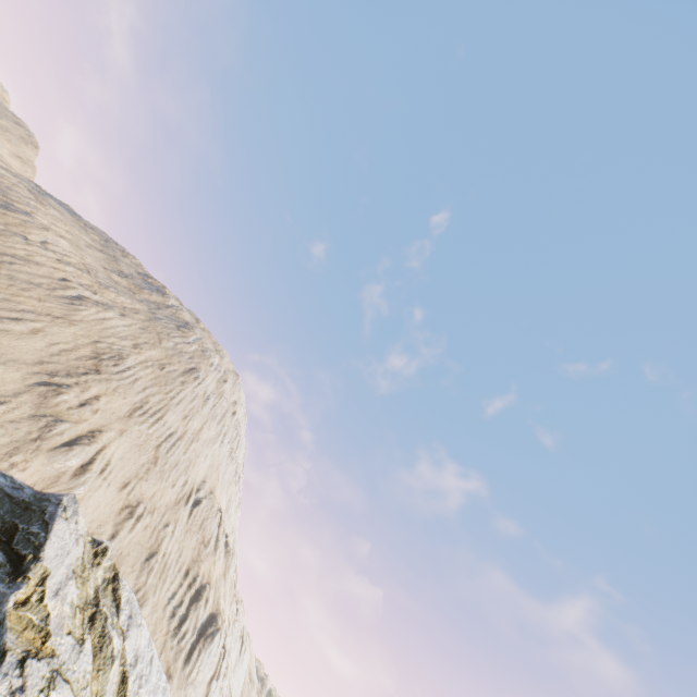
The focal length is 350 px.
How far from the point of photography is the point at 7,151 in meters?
70.6

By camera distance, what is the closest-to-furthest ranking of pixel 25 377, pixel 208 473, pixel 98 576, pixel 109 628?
pixel 109 628
pixel 98 576
pixel 25 377
pixel 208 473

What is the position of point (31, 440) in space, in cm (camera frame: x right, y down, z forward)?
(-2462, 714, 2703)

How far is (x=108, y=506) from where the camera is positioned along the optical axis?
3259cm

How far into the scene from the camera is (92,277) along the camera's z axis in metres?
49.7

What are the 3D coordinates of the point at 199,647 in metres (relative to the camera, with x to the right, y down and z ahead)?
(-14.90, 29.97, 34.94)

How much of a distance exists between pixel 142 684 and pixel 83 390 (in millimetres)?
29405

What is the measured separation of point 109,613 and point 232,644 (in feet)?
141

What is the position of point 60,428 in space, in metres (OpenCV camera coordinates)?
(-24.55, 6.82, 29.70)

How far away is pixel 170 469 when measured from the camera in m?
45.1

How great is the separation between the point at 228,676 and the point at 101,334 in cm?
4285

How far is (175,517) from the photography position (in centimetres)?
4219

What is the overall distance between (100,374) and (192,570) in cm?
2496

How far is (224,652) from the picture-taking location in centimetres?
3841

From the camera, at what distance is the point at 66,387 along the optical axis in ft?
109

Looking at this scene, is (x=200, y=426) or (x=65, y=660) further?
(x=200, y=426)

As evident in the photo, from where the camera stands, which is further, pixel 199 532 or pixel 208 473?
pixel 208 473

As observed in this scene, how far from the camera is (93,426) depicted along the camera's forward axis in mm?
34375

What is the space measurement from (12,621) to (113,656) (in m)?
4.29

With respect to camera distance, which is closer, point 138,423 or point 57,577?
point 57,577

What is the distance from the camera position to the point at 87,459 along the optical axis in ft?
103

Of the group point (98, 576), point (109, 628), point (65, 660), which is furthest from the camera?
point (98, 576)

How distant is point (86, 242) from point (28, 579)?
64.6m
